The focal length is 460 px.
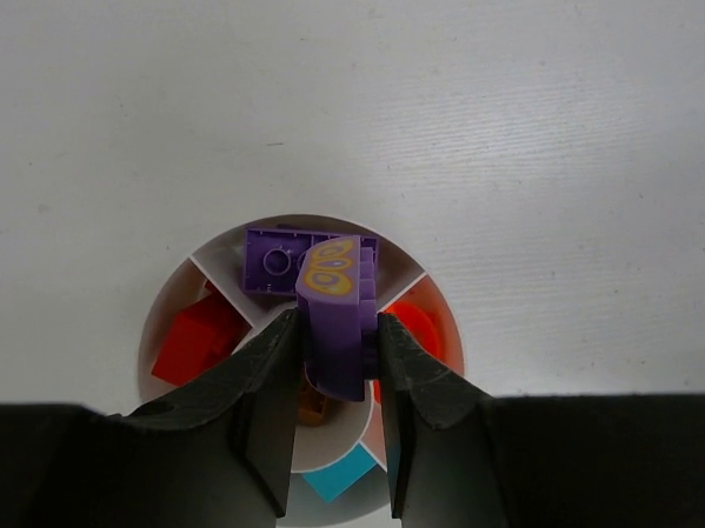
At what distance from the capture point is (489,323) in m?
0.30

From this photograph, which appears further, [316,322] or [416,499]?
[316,322]

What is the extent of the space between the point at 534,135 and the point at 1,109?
32.7 centimetres

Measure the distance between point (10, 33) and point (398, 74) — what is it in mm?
233

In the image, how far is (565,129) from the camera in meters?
0.29

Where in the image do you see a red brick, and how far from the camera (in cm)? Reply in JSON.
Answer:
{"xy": [198, 343], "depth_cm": 20.2}

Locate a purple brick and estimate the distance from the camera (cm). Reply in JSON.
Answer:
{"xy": [332, 298], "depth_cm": 12.8}

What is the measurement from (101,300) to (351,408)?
18.8cm

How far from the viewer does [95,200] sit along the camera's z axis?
0.936ft

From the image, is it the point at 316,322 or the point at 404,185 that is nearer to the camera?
the point at 316,322

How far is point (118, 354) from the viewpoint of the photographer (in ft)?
0.97

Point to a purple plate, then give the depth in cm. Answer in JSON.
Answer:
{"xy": [277, 266], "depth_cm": 20.3}

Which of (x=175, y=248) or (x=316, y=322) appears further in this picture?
(x=175, y=248)

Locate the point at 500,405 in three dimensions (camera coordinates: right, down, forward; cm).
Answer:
(1.1, 1.0, 3.3)

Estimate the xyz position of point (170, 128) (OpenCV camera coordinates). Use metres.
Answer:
(-0.112, -0.083, 0.282)

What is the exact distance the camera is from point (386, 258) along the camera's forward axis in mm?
215

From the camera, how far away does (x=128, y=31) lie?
0.907 ft

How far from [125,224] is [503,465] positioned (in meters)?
0.30

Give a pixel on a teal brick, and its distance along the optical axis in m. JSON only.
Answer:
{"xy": [338, 482], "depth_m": 0.209}

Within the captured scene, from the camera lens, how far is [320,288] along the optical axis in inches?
5.30

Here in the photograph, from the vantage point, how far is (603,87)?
0.29 m
